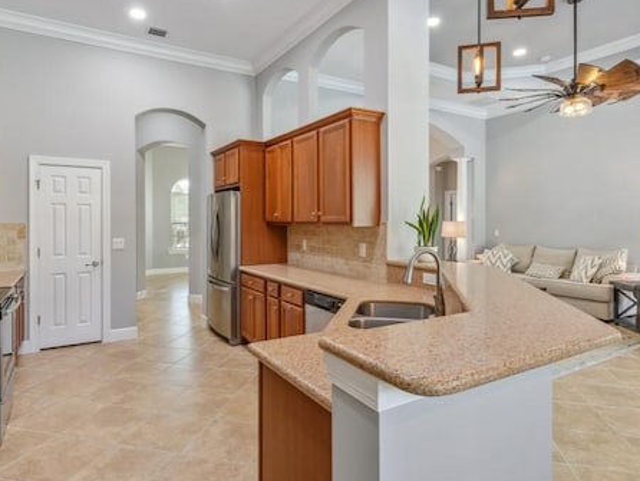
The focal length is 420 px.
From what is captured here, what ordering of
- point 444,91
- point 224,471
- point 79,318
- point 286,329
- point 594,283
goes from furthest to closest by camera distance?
point 444,91, point 594,283, point 79,318, point 286,329, point 224,471

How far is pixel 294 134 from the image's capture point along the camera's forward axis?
168 inches

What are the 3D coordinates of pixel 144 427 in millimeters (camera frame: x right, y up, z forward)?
(-1213, -1277, 2888)

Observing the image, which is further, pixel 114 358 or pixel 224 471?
pixel 114 358

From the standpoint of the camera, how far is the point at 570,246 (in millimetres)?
6772

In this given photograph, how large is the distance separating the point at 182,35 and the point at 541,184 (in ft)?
19.9

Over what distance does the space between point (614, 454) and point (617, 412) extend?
2.16 feet

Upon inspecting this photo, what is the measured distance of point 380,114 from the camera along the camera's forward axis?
357cm

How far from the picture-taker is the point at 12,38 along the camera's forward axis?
4.23m

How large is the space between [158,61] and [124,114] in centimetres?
83

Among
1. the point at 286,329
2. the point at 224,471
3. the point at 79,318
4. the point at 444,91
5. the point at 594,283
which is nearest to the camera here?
the point at 224,471

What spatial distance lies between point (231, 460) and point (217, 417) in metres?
0.56

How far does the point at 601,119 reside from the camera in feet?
20.6

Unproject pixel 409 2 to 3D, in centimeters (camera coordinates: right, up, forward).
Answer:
(78, 210, 357)

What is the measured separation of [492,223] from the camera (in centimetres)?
800

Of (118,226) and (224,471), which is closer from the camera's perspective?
(224,471)

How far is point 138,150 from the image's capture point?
23.5 ft

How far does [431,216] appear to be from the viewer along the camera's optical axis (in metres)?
3.65

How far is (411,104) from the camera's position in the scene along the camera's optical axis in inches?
144

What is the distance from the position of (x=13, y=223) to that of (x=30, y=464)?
2849mm

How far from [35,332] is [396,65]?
4.57m

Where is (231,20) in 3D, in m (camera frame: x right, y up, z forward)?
(-0.99, 2.45, 4.49)

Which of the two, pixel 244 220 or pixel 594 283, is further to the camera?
pixel 594 283
